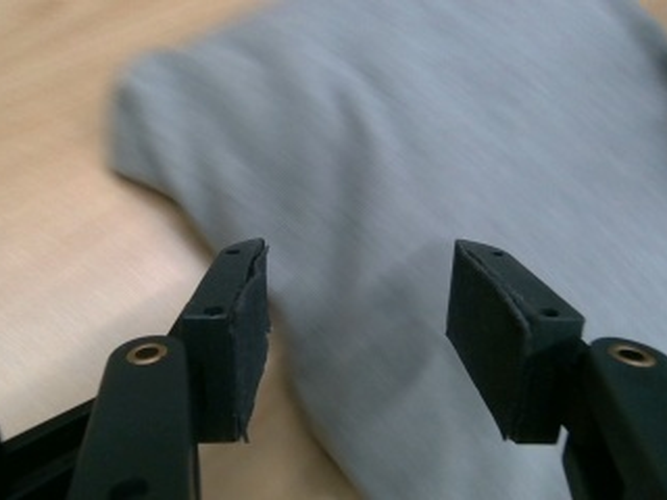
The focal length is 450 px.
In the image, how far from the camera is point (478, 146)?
176mm

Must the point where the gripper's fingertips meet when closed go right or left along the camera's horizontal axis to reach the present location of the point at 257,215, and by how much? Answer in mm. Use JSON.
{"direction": "left", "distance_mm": 28}

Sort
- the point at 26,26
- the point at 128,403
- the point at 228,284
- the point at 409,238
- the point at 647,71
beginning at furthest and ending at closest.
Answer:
the point at 647,71 > the point at 26,26 > the point at 409,238 > the point at 228,284 > the point at 128,403

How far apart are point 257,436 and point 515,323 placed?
8.3 cm

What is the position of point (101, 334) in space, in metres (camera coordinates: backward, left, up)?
(-0.125, 0.066, -0.024)

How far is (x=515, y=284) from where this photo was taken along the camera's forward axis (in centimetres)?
8.0

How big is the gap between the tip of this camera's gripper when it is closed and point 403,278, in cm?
2.4

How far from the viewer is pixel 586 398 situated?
6.8 cm

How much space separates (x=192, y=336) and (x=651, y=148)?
222 millimetres

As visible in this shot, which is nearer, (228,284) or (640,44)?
(228,284)

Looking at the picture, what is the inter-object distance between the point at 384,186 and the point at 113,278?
90 millimetres

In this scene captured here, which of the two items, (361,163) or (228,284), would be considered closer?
(228,284)

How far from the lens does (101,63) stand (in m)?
0.16

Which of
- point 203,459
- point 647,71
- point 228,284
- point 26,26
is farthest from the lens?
point 647,71

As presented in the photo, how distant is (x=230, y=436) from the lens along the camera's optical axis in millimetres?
70

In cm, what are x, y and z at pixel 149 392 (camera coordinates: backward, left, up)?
(-5.8, 2.4, -1.9)

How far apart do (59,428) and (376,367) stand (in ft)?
0.24

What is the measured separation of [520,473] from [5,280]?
0.496 ft

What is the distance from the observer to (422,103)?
0.577 feet

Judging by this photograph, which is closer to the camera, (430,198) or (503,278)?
(503,278)

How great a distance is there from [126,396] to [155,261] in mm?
87

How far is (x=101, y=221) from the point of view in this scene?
0.14 meters

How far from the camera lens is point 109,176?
146mm

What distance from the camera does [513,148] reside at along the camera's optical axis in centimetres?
18.3

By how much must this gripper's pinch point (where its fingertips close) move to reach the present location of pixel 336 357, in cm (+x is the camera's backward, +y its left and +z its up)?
(0.0, 0.4, -1.9)

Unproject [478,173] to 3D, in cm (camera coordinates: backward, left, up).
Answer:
(-17.1, -5.4, 2.8)

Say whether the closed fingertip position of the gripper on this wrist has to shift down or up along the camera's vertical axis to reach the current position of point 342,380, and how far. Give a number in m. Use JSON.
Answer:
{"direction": "down", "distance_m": 0.024}
